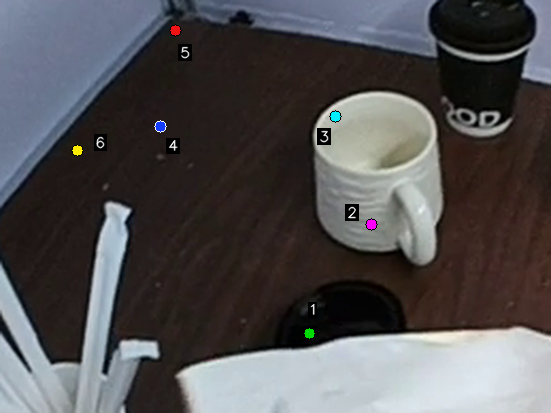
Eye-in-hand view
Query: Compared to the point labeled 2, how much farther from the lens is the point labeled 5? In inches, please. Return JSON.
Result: {"estimate_in": 11.9}
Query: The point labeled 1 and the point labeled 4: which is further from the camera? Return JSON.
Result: {"estimate": "point labeled 4"}
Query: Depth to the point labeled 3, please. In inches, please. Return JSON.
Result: {"estimate_in": 21.6}
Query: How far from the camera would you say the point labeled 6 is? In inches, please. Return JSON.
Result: {"estimate_in": 28.0}
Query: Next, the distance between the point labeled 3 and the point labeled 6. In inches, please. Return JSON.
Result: {"estimate_in": 11.5}
